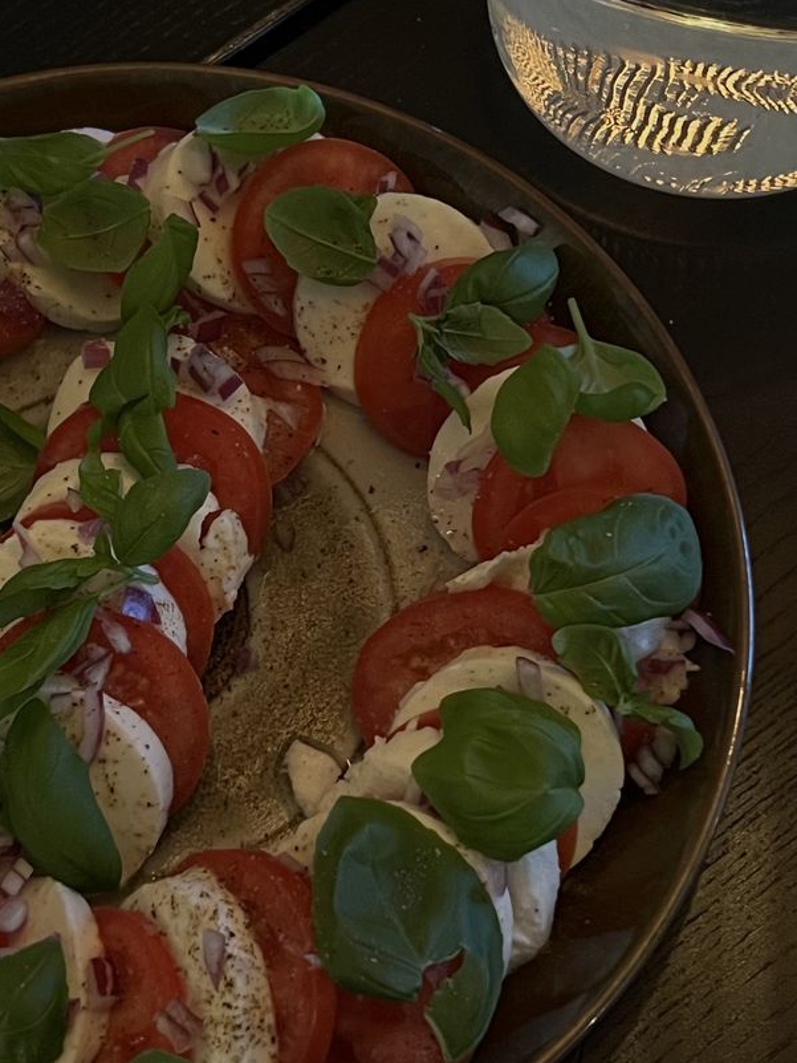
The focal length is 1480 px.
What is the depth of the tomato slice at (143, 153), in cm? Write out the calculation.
Edges: (107, 149), (185, 132)
Physical size ≈ 2.5 cm
Apparent size = sqrt((185 - 107)^2 + (149 - 132)^2) = 80 px
Depth = focal length * physical size / apparent size = 1480 * 2.5 / 80 = 46.2 cm
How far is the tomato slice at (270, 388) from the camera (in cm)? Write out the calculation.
Edges: (224, 314), (297, 468)
Physical size ≈ 5.3 cm
Apparent size = sqrt((297 - 224)^2 + (468 - 314)^2) = 170 px
Depth = focal length * physical size / apparent size = 1480 * 5.3 / 170 = 46.1 cm
